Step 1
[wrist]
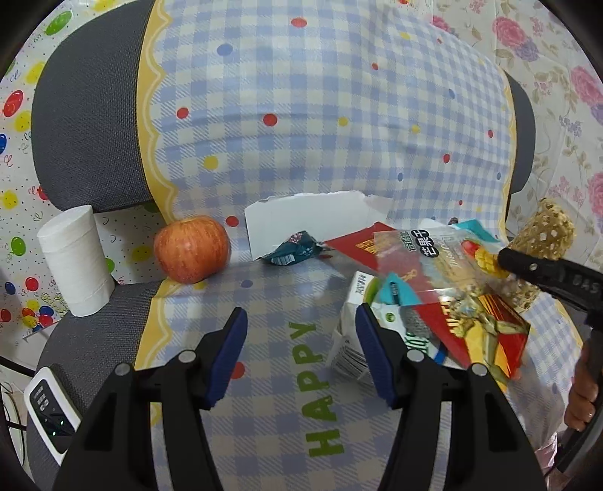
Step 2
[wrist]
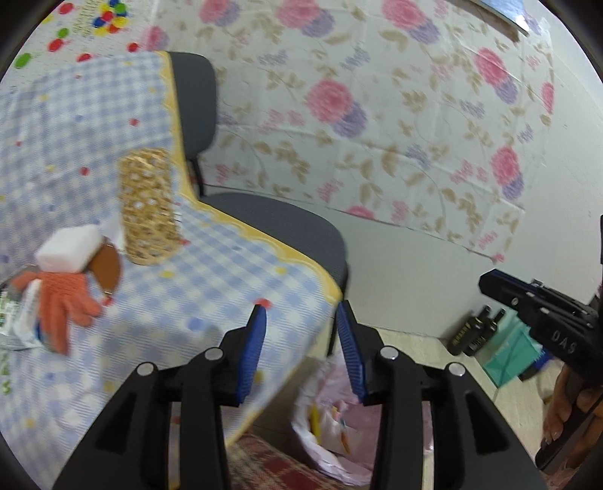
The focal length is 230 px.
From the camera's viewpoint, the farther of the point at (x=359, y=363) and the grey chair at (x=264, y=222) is the grey chair at (x=264, y=222).
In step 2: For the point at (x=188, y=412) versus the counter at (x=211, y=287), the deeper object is the counter at (x=211, y=287).
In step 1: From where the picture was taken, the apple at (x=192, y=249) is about 20.1 centimetres away.
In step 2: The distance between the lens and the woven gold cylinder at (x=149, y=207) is 22.3 centimetres.
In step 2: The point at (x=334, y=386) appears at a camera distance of 45.9 centimetres.
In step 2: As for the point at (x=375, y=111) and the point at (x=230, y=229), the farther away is the point at (x=375, y=111).
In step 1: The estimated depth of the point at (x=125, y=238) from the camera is 35.1 centimetres.
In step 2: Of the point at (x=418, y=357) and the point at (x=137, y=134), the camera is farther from the point at (x=418, y=357).
